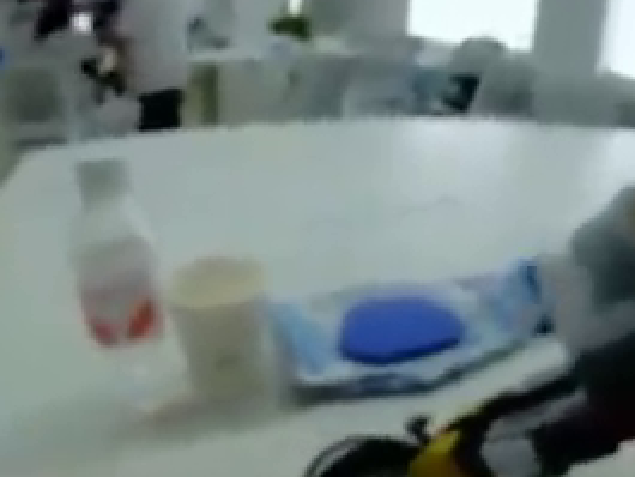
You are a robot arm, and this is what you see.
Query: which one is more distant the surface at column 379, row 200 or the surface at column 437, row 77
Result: The surface at column 437, row 77
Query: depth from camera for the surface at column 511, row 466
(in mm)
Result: 204 millimetres
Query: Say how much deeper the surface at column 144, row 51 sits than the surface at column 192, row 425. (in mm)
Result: 2246 millimetres
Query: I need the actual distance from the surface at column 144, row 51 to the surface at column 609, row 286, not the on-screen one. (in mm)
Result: 2830 millimetres
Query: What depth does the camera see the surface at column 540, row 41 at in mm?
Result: 3060 millimetres
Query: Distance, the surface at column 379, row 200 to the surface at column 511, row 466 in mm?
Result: 547 millimetres
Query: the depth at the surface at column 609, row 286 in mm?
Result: 171 millimetres
